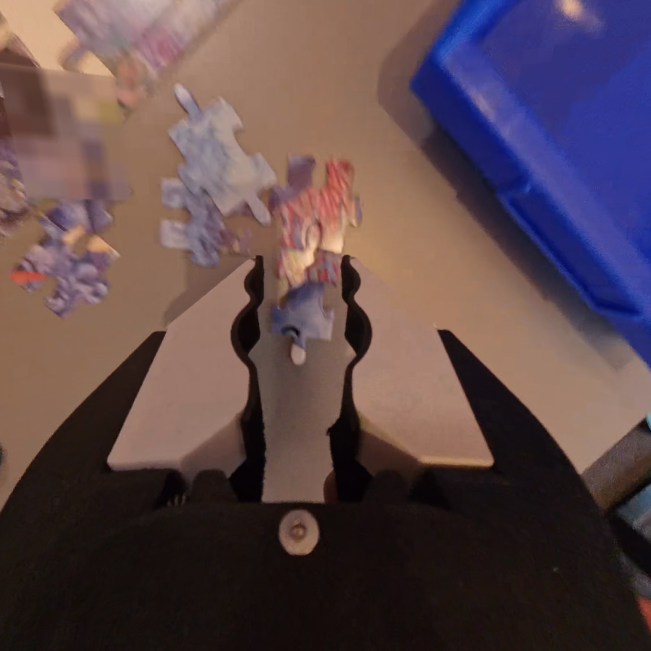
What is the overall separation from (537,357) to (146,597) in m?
0.223

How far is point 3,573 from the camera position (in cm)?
4.9

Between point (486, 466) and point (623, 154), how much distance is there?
212 mm

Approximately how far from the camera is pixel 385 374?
8.3 cm

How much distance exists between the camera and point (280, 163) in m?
0.169

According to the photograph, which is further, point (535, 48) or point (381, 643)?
point (535, 48)

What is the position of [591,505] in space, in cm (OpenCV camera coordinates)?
(4.3, 2.9, 6.3)

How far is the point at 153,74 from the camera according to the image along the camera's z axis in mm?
151

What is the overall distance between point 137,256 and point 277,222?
0.075 metres

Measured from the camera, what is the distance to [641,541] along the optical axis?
3.766ft

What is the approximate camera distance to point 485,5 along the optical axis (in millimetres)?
110

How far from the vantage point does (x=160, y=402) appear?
73 millimetres

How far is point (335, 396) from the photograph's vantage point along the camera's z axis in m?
0.205

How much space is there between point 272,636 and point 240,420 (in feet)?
0.110

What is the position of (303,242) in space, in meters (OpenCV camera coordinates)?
(-0.013, -0.046, 0.181)

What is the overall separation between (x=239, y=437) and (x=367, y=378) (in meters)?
0.031

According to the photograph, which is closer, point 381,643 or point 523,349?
point 381,643

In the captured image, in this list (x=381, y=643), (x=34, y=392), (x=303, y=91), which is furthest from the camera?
(x=34, y=392)

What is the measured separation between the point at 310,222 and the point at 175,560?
15.7cm

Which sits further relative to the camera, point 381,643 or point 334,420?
point 334,420

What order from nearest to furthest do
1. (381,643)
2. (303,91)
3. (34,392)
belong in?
(381,643) < (303,91) < (34,392)

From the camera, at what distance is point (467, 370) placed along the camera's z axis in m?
0.085

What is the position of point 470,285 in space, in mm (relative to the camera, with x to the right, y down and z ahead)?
(80, -24, 198)
